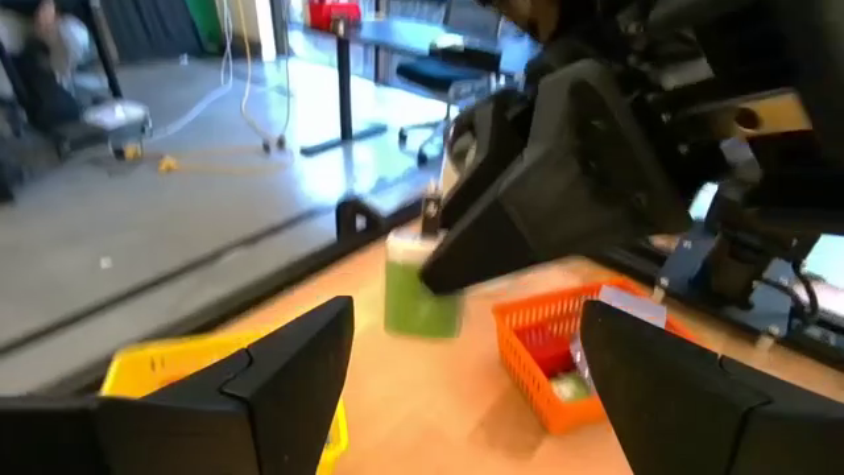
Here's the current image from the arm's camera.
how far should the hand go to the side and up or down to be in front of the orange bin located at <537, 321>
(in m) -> right by 0.093; down by 0.152
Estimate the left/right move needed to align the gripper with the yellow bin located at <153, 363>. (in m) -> left by 0.212
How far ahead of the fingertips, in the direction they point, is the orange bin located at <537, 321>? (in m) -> 0.255
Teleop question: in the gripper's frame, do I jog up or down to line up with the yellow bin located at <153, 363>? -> down
